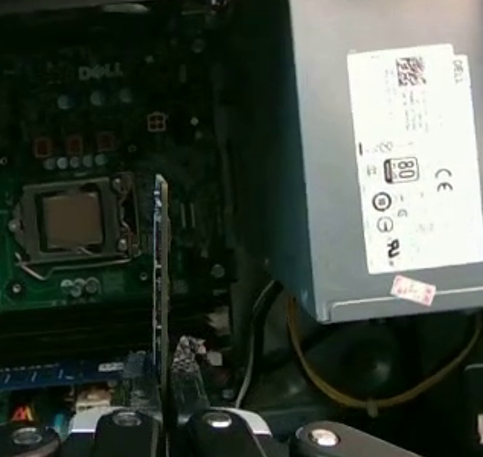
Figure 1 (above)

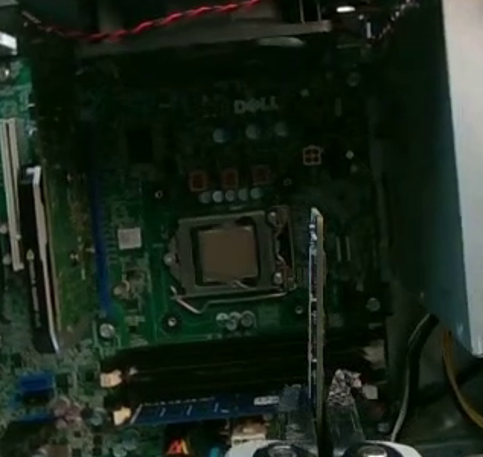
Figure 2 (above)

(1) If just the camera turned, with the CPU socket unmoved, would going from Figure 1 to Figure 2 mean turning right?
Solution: no
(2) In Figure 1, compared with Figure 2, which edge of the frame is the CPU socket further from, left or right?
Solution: right
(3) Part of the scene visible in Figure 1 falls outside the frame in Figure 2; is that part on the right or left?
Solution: right
